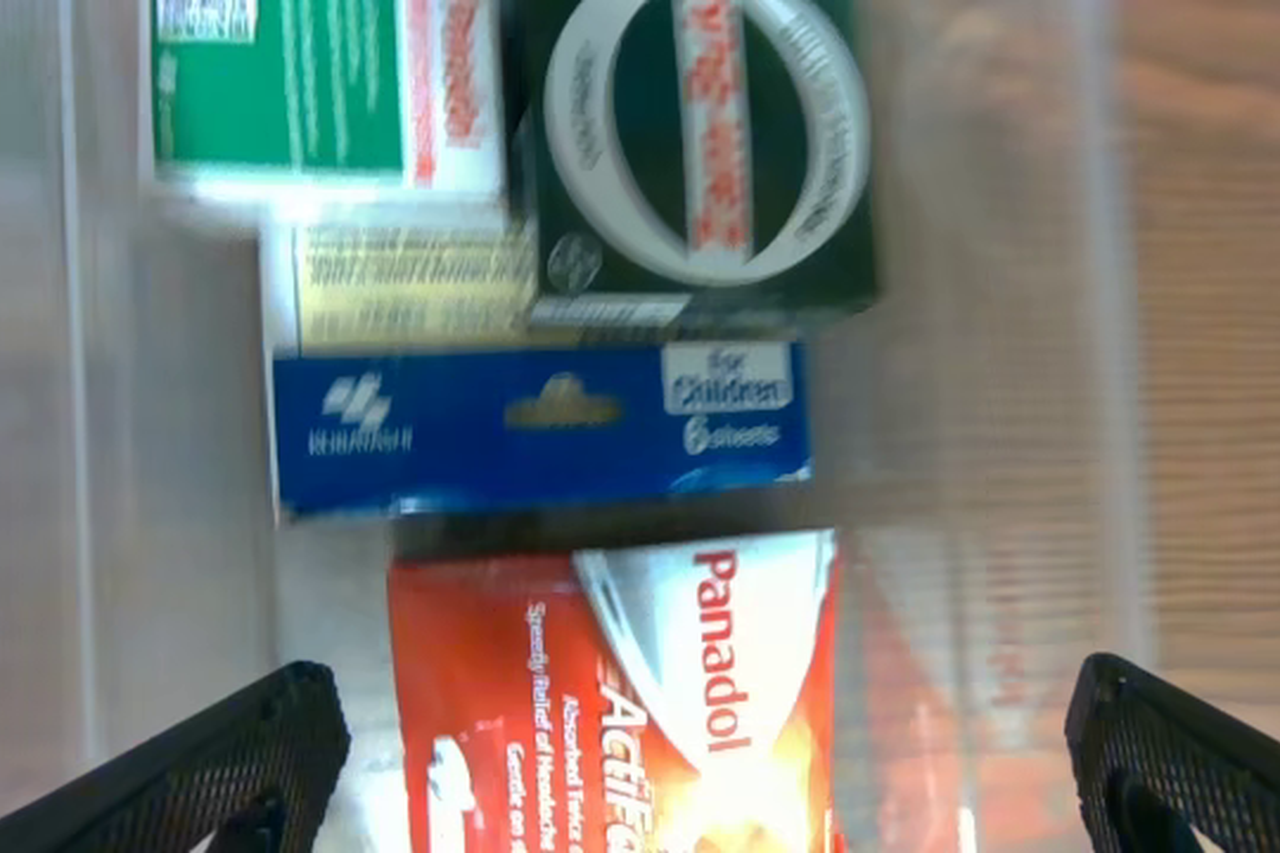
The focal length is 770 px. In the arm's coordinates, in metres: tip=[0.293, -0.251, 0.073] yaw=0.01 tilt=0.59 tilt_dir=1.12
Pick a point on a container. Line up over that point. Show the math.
Container: pixel (122, 591)
Spot straight below the gripper: (610, 630)
Offset right in the picture ≈ -0.092 m
Offset up in the picture ≈ 0.003 m
Picture right, in the arm's axes = (cos(yaw), sin(yaw)) = (cos(0.01), sin(0.01)) = (1.000, 0.010)
Picture up, in the arm's axes = (-sin(yaw), cos(yaw)) = (-0.010, 1.000)
Move = offset right · picture right + offset up · picture up = -0.092 · (1.000, 0.010) + 0.003 · (-0.010, 1.000) = (-0.092, 0.002) m
Goal = tip + move = (0.293, -0.251) + (-0.092, 0.002) = (0.201, -0.249) m
Length of the move = √((-0.092)² + 0.002²) = 0.092 m
Lined up to begin with (within 0.02 m)? 0.092 ≥ 0.02, so no
